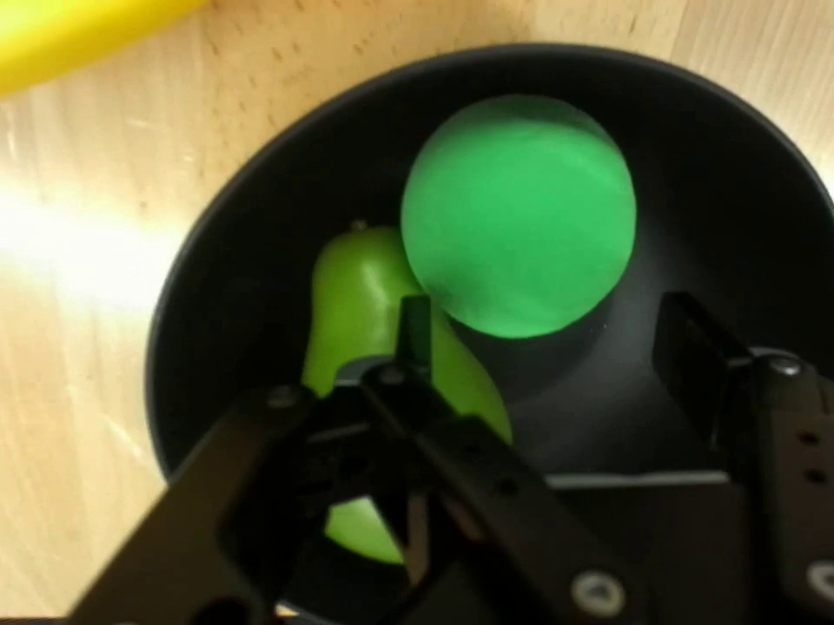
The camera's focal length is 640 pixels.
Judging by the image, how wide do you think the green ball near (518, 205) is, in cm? 5.6 centimetres
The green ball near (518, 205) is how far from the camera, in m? 0.146 metres
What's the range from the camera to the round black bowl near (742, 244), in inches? 6.8 inches
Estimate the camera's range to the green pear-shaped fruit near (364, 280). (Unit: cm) 16.8 centimetres
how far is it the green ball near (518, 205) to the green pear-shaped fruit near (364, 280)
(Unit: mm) 47 millimetres
